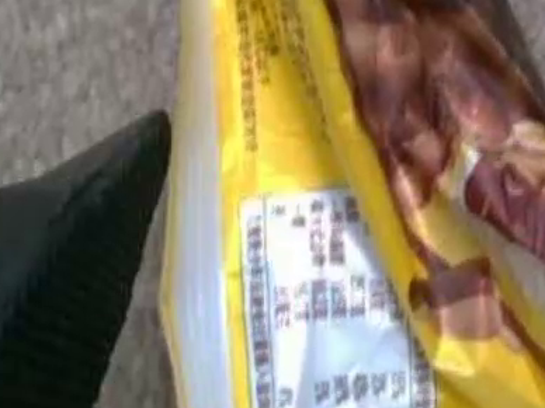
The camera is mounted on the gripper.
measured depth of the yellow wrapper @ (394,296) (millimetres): 117
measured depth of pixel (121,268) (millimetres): 113
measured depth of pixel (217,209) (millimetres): 124
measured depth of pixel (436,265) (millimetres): 110
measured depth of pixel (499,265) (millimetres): 105
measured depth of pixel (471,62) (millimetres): 108
